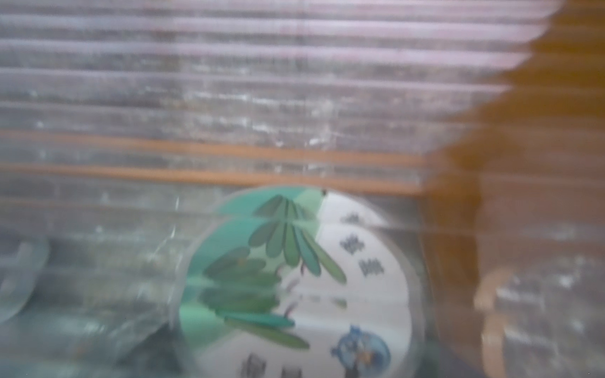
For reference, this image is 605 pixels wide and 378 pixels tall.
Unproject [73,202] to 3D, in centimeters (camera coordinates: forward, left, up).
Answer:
(20.1, 20.7, -1.2)

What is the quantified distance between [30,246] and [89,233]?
0.047 m

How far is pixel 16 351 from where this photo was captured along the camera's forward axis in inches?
6.00

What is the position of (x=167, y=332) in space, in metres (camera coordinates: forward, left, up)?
(0.075, 0.044, -0.044)

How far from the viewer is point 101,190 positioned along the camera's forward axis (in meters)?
0.209

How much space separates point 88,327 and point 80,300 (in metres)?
0.021

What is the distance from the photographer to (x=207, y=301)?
7.7 centimetres

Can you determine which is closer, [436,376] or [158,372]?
[158,372]

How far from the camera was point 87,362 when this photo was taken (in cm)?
15.0

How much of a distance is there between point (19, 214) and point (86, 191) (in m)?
0.056

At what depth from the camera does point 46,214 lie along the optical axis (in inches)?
7.70

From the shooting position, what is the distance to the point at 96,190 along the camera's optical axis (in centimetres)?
20.8

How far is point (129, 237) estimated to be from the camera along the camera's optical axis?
7.48 inches

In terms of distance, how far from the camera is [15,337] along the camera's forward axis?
156 mm

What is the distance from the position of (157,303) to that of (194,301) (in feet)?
0.406

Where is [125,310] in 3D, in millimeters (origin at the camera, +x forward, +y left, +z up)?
(165, 129, -82)

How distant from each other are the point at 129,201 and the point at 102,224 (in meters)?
0.027

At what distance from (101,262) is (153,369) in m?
0.167

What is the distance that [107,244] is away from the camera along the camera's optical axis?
0.186m
